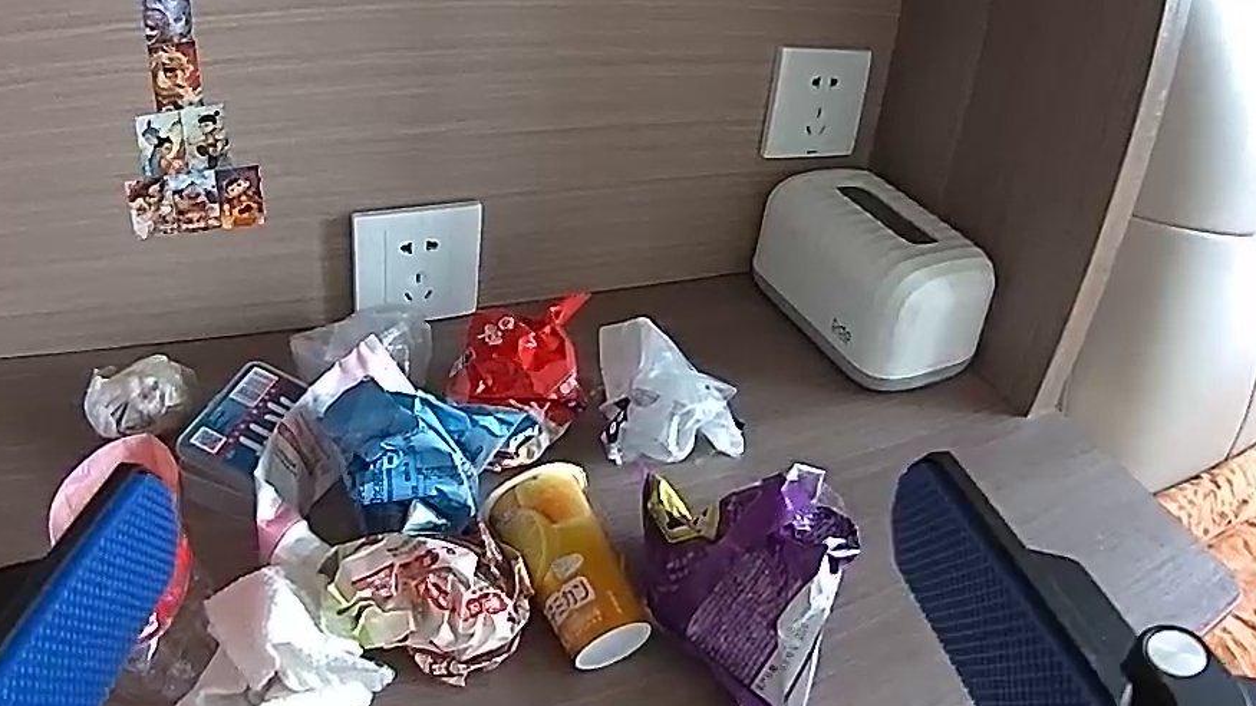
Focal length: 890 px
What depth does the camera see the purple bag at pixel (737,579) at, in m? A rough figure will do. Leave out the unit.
0.35
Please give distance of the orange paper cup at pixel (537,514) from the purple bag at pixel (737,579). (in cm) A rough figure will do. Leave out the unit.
9
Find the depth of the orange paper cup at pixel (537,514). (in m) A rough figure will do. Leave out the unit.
0.39
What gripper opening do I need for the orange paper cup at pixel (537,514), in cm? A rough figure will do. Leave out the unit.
4
